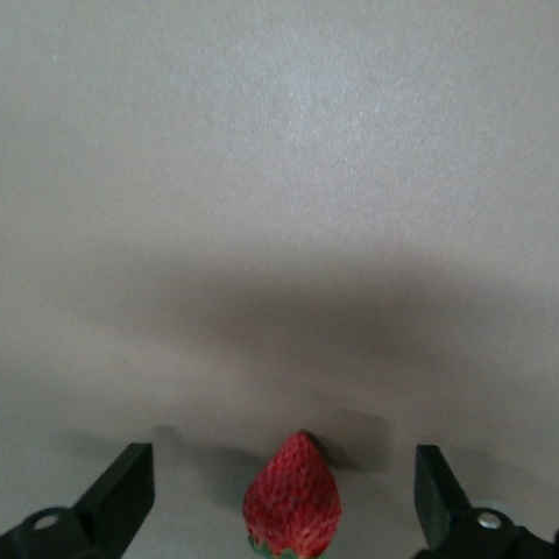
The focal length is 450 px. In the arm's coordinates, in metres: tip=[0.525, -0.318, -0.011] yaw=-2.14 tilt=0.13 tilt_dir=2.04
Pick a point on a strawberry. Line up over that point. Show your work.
Strawberry: at (292, 501)
Spot straight below the gripper: (285, 455)
Error right in the picture ≈ 0.005 m
Error up in the picture ≈ 0.000 m
Picture right, in the arm's axes = (cos(yaw), sin(yaw)) = (cos(-2.14), sin(-2.14)) = (-0.539, -0.842)
Picture up, in the arm's axes = (-sin(yaw), cos(yaw)) = (0.842, -0.539)
Move = error right × picture right + error up × picture up = 0.005 × (-0.539, -0.842) + 0.000 × (0.842, -0.539) = (-0.003, -0.004) m
Goal = tip + move = (0.525, -0.318) + (-0.003, -0.004) = (0.522, -0.322) m
Distance to move = √((-0.003)² + (-0.004)²) = 0.005 m
Lined up before moving (within 0.02 m)? 0.005 < 0.02, so yes
